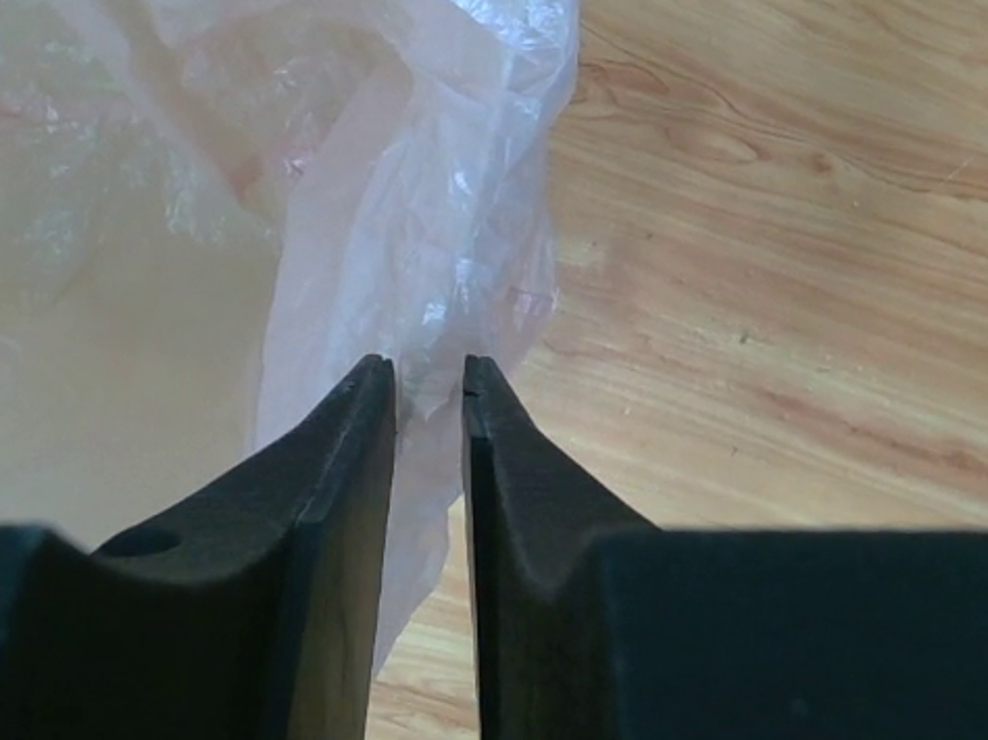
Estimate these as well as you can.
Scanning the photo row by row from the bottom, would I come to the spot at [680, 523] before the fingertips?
Yes
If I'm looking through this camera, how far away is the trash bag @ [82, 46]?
29.9cm
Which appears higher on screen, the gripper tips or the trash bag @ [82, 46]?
The trash bag @ [82, 46]
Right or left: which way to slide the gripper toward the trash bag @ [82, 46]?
Left
